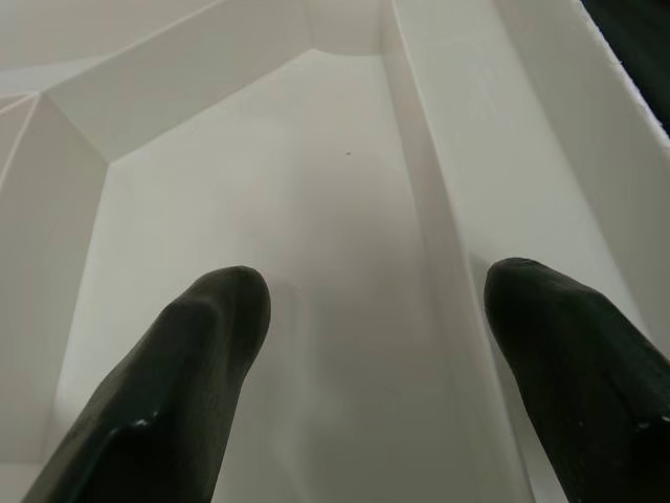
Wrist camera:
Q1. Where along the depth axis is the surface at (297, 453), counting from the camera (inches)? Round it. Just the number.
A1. 4

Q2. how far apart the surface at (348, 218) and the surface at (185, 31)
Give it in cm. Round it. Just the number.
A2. 9

